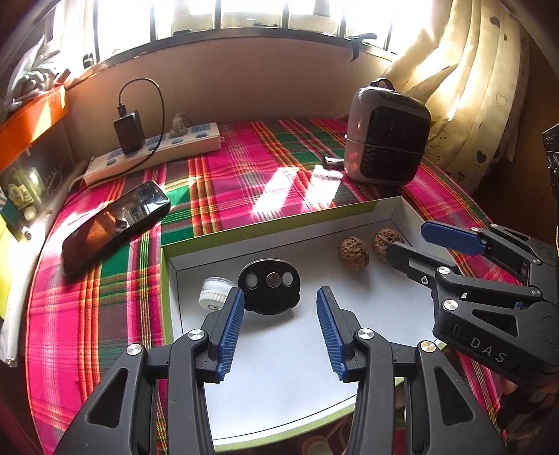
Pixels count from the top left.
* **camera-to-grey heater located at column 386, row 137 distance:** 21.5 cm
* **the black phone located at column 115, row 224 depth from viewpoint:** 19.3 cm
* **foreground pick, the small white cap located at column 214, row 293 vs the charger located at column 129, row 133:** the small white cap
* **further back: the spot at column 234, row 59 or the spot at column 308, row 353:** the spot at column 234, row 59
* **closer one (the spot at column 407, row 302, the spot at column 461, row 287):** the spot at column 461, row 287
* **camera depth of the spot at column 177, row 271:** 17.2 cm
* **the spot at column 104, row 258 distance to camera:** 17.4 cm
